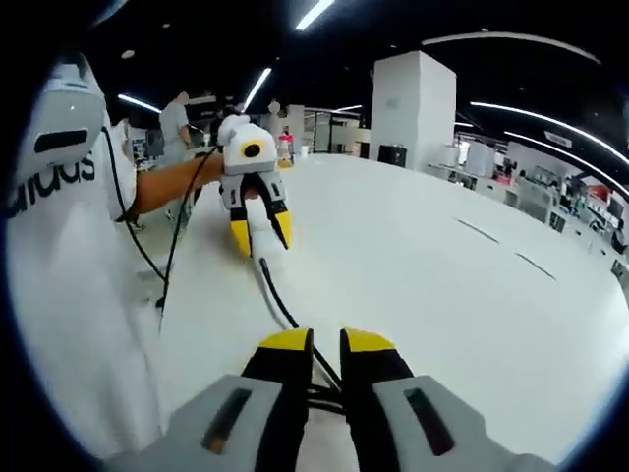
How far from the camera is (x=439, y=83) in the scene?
1895 millimetres

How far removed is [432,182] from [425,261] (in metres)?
0.81

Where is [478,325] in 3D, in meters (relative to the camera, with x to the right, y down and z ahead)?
(0.153, 0.088, 0.154)

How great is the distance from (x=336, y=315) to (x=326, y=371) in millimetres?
62

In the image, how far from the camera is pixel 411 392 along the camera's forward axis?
0.05 m

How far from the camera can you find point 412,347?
146 millimetres

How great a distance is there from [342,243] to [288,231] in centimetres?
8.6

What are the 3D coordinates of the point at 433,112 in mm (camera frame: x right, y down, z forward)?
(1404, -1658, 2071)

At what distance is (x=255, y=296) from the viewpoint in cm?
20.3

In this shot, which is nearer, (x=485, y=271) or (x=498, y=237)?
(x=485, y=271)

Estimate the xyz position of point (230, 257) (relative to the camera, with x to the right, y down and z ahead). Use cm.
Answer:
(-13.7, 2.5, 27.2)

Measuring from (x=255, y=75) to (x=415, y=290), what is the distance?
5.09 metres

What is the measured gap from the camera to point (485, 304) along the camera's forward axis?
0.18 meters

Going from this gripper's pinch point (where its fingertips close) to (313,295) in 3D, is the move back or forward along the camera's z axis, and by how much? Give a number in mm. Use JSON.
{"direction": "forward", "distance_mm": 81}

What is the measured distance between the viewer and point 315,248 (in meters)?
0.30

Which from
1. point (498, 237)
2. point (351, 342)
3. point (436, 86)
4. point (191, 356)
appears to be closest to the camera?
point (351, 342)

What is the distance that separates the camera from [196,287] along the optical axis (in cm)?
20.6

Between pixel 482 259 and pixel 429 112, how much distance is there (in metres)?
2.67

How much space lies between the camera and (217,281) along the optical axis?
220 mm

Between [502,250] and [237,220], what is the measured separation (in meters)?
0.45

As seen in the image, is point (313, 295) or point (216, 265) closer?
point (313, 295)

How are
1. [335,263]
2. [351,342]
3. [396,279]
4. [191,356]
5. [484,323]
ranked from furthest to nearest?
[335,263] > [396,279] > [484,323] > [191,356] > [351,342]

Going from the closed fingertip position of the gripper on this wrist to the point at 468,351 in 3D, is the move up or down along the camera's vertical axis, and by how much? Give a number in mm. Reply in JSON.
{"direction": "down", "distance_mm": 44}

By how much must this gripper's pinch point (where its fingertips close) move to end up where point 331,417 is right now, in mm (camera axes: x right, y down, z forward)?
(-8, 59, -31)

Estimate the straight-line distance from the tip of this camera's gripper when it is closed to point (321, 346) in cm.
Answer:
4.2

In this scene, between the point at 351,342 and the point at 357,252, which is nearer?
the point at 351,342

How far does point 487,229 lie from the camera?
0.38 metres
